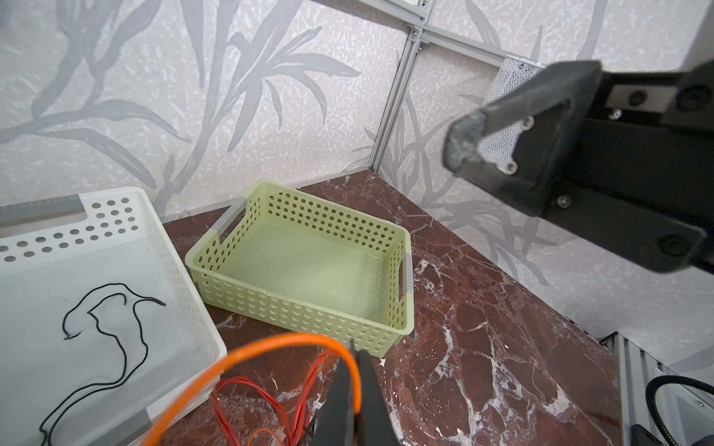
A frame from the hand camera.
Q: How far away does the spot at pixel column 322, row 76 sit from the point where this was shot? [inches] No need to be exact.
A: 22 inches from the camera.
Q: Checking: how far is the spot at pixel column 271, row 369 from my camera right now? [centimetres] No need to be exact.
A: That's 32 centimetres.
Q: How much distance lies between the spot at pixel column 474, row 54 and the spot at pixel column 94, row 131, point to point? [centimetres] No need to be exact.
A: Roughly 71 centimetres.
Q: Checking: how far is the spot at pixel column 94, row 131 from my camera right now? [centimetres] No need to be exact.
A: It's about 34 centimetres away.
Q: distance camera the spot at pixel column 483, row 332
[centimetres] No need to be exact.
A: Maybe 45 centimetres.
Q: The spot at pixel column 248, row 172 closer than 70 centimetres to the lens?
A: Yep
